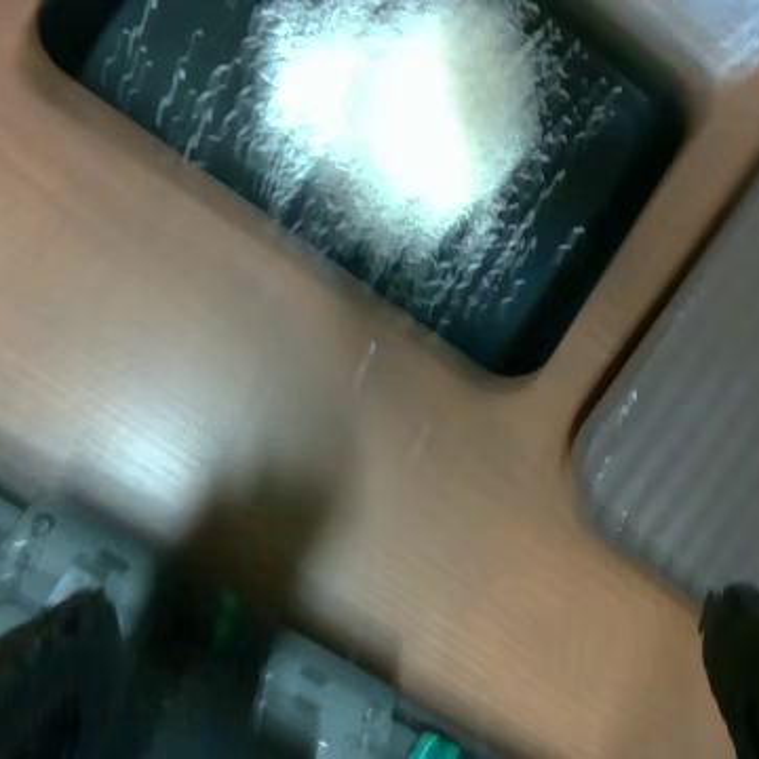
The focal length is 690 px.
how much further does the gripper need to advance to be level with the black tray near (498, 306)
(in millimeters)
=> 271mm
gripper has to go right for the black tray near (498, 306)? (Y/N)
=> Y
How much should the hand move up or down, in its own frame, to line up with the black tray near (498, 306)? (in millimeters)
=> down by 52mm
